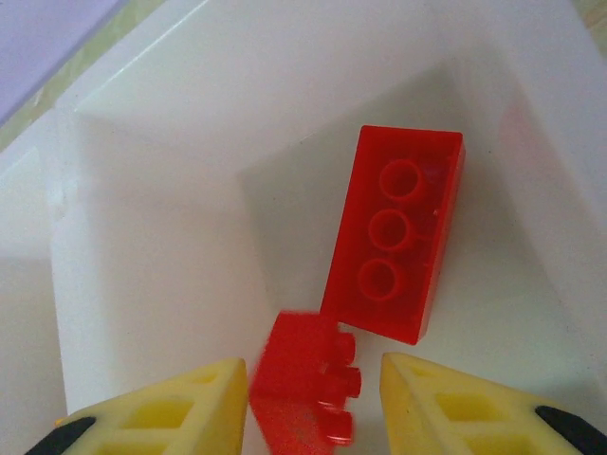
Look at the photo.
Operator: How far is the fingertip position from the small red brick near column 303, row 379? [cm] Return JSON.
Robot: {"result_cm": 0.3}
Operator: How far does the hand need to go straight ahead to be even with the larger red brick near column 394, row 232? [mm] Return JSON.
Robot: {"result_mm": 35}
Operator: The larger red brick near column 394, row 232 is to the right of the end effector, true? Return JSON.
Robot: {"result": true}
